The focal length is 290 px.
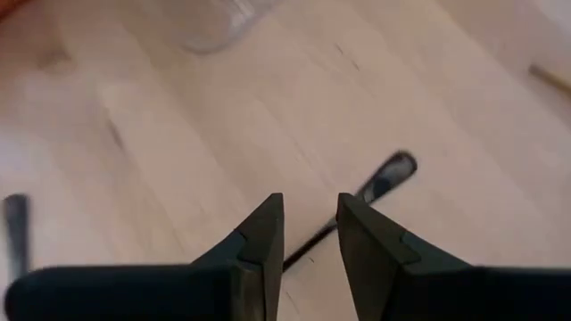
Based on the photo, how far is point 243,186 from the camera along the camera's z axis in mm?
190

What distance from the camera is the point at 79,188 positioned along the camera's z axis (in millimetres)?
203

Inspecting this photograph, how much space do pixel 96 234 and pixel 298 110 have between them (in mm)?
161

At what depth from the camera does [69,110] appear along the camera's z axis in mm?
216

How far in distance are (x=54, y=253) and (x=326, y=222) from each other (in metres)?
0.186

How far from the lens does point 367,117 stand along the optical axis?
7.47 inches

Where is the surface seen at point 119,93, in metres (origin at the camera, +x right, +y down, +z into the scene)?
(-0.122, -0.049, 0.213)

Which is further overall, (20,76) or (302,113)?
(20,76)

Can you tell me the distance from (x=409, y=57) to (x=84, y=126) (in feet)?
0.776

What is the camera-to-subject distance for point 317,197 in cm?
18.3

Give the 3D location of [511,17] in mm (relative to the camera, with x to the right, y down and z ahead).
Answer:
(152, -94, 191)

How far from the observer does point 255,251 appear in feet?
0.205

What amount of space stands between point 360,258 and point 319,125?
0.118m

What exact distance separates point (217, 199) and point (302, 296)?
0.080 m

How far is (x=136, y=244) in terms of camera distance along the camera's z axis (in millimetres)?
190

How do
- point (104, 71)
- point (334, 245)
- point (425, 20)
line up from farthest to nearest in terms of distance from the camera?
1. point (104, 71)
2. point (425, 20)
3. point (334, 245)

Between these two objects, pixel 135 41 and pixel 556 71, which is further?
pixel 135 41

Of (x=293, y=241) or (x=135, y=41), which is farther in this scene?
(x=135, y=41)

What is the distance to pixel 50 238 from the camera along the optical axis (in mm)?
198

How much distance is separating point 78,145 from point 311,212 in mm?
175

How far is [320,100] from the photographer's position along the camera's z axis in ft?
0.640

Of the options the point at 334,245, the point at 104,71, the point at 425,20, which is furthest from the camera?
the point at 104,71

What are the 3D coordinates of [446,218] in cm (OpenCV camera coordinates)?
(9.7, 3.6, 17.3)
